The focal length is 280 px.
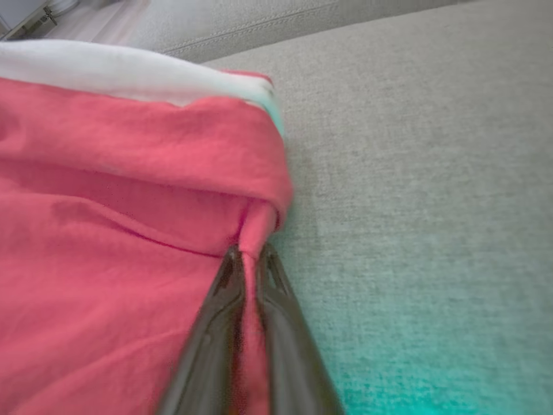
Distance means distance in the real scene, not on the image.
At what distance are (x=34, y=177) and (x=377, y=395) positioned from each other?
14.2 cm

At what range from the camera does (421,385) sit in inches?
3.03

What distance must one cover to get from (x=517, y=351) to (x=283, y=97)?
6.02 inches

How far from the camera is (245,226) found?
3.99 inches

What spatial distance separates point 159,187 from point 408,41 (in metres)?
0.18

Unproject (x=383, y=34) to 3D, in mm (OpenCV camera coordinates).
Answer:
(72, -117, 206)

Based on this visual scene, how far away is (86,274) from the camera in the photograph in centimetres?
9.2

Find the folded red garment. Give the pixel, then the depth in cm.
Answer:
[80,230], 9.7 cm

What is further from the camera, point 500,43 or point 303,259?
point 500,43

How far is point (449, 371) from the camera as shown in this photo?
7.8cm

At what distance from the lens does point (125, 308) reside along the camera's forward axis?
0.08m

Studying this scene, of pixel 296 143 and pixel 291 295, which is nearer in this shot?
pixel 291 295

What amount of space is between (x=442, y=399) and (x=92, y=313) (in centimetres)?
10.4

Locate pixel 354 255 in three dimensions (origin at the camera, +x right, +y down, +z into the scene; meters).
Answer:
(0.027, 0.017, 0.102)

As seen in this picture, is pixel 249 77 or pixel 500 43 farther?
pixel 500 43

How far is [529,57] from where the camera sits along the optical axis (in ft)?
0.51

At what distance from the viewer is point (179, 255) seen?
0.329 feet

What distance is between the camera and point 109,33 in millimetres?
1665
